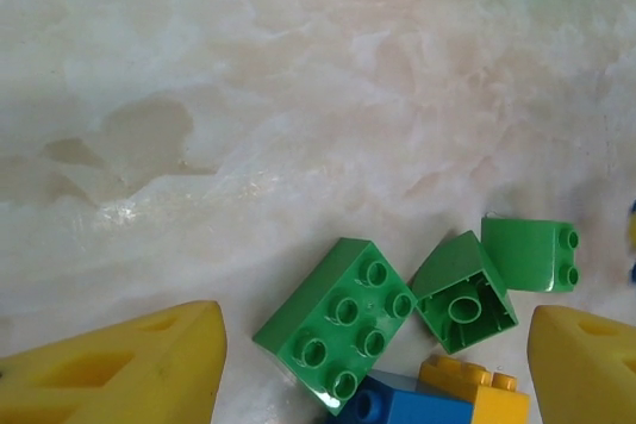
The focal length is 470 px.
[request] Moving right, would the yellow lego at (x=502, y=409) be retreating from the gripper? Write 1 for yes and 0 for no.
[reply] 1
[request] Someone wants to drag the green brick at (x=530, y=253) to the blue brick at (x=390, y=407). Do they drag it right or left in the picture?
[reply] Left
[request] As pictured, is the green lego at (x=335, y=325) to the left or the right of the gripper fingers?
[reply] Left
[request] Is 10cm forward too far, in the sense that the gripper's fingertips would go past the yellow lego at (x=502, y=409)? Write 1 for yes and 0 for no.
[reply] 1
